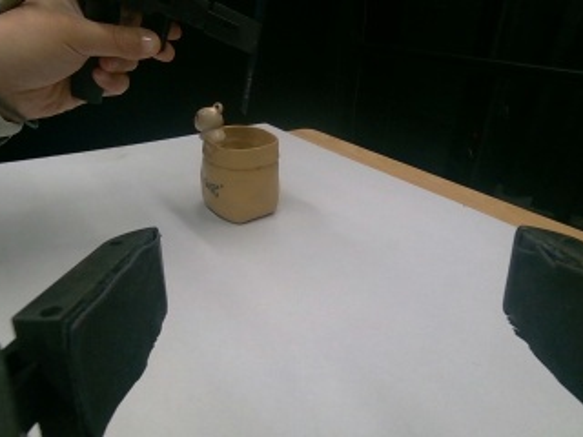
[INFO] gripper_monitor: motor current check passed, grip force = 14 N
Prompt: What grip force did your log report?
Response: 14 N

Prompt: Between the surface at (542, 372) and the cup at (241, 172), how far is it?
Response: 0.273 metres

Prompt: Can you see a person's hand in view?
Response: Yes, a hand is visible at the upper left.

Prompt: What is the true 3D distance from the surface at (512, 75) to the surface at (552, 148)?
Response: 1.008 metres

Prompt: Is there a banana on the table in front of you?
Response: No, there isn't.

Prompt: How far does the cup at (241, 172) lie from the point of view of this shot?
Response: 0.365 metres

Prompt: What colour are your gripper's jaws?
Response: Black

